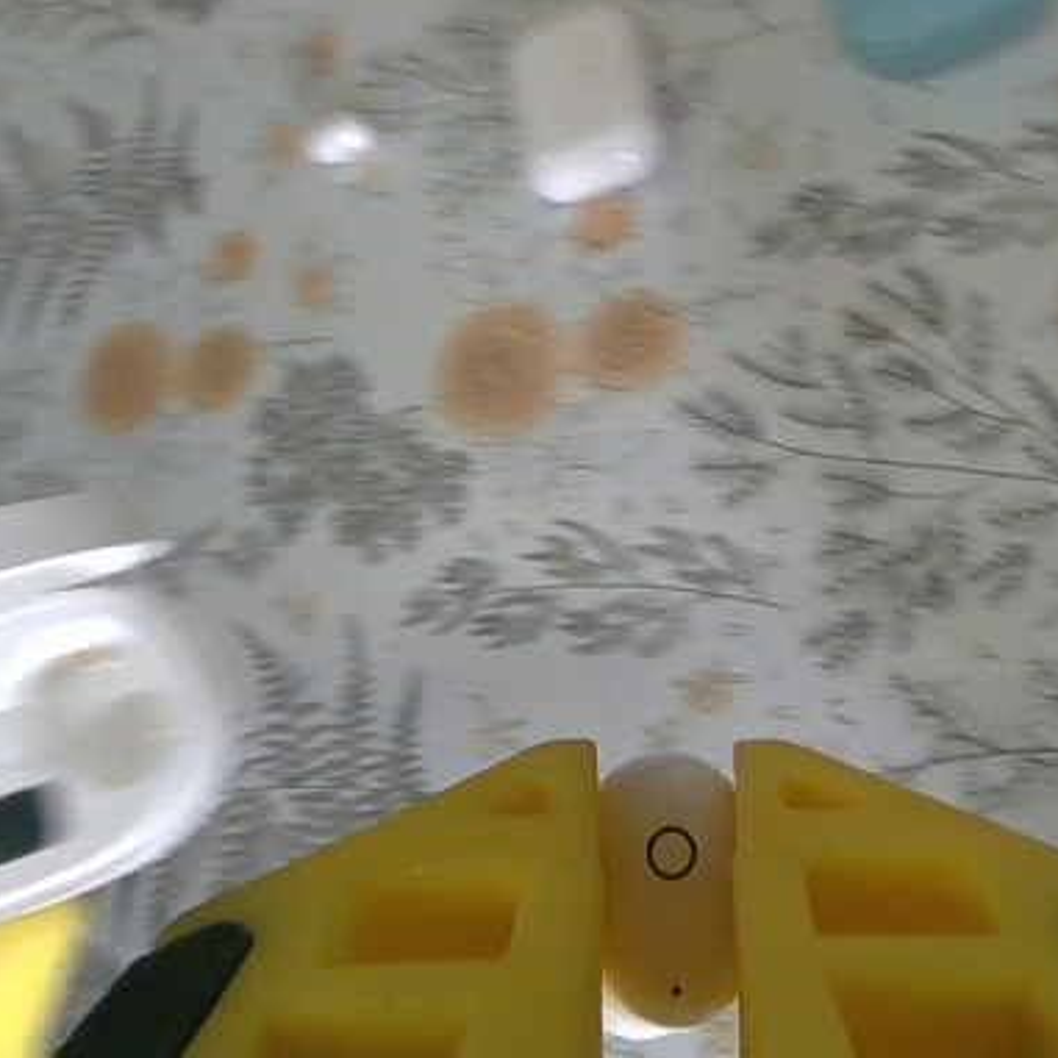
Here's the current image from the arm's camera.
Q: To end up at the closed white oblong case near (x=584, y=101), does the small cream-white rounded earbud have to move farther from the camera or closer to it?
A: farther
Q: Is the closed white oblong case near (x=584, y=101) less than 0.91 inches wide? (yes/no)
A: No
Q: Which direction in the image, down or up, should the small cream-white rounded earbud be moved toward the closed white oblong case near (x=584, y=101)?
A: up
